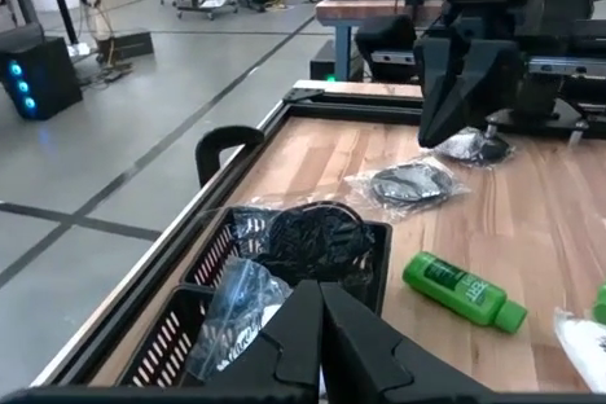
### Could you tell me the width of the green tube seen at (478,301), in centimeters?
3.4 cm wide.

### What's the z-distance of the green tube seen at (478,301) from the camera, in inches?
It's 13.5 in away.

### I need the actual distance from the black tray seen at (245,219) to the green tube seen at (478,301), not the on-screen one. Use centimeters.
My estimate is 20.7 cm.

